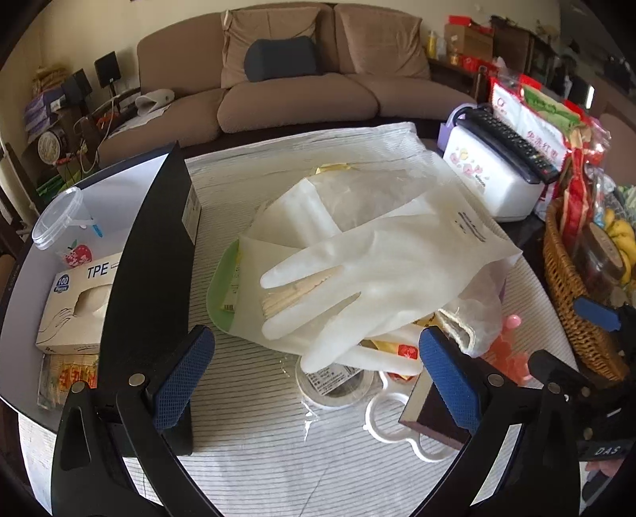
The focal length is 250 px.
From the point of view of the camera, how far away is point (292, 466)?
14.0 centimetres

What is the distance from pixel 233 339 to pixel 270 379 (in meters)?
0.052

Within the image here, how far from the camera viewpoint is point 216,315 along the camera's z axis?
8.17 inches

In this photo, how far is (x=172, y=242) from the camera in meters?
0.214

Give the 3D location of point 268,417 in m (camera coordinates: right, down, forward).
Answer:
(-0.038, 0.126, 0.167)

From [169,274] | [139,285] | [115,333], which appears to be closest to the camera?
[115,333]

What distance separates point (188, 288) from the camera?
0.784ft

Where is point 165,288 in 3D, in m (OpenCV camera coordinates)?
(-0.131, 0.023, 0.183)

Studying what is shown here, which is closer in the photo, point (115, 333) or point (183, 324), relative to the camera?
point (115, 333)

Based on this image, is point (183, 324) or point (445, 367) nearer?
point (445, 367)

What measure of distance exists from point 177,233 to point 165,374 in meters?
0.205

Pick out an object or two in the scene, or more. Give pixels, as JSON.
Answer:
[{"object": "translucent white rubber glove", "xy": [382, 271]}]

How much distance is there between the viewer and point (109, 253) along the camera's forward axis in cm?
27.2

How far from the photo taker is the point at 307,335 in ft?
0.604

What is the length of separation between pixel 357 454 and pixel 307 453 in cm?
3.9

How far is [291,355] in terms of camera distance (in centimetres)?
20.4

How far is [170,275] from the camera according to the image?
0.652 ft

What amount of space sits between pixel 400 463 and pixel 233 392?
0.506ft
